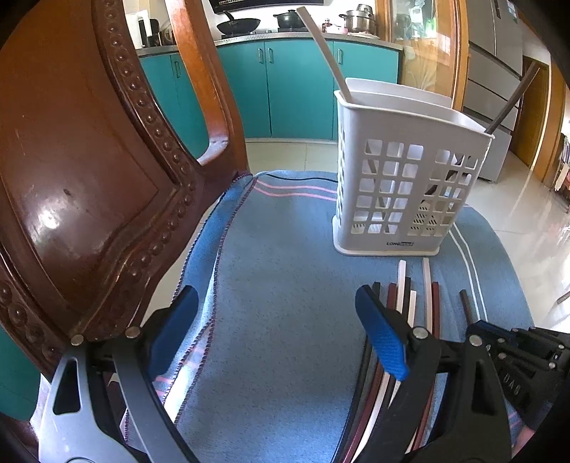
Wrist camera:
[request] Can you tell how far the point at (262, 204) is from the camera?
a: 2.5 in
b: 5.3 in
c: 11.1 in
[reply] c
[request] Which is at a greater distance from the camera, the point at (185, 311) or the point at (353, 178)?
a: the point at (185, 311)
b: the point at (353, 178)
[reply] b
[request] I'd like the distance from the camera to the point at (224, 250).
a: 8.9 in
b: 4.2 in
[reply] a
[request] How far away does the point at (298, 246) sit from the point where this was shot?
a: 18.0 in
b: 5.1 in
c: 9.5 in
[reply] c
[request] Could you check which is nearer to the camera, the point at (402, 152) or the point at (295, 173)?
a: the point at (295, 173)
b: the point at (402, 152)
[reply] b
